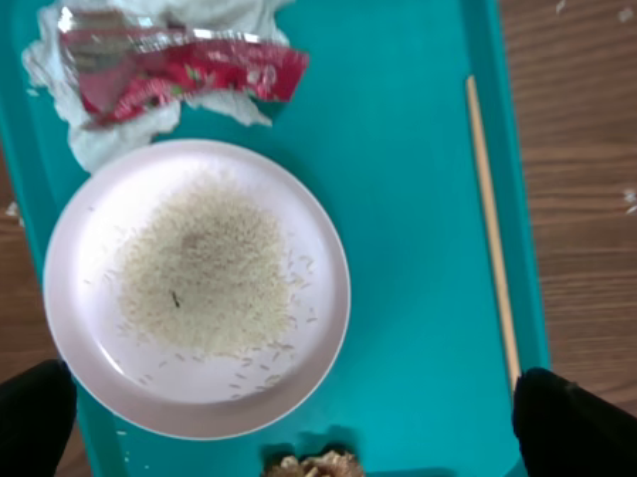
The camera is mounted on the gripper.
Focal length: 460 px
Question: vertical distance from gripper axis to the white plate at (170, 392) (tool frame)? Reply in plain English.
Answer: Just 16.0 cm down.

